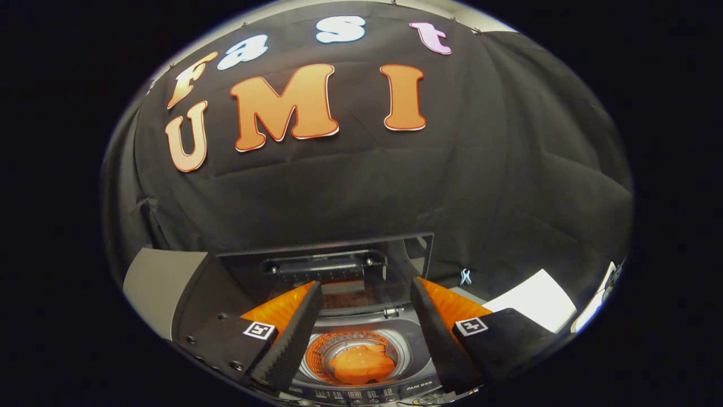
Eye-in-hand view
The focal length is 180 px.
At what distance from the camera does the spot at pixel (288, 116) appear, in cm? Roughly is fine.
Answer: approximately 51 cm
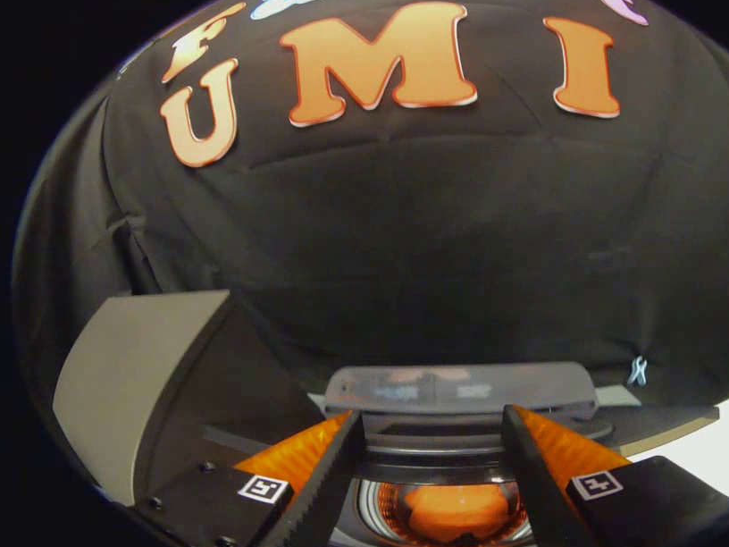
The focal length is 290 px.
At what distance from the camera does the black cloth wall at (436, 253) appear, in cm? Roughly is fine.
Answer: approximately 67 cm
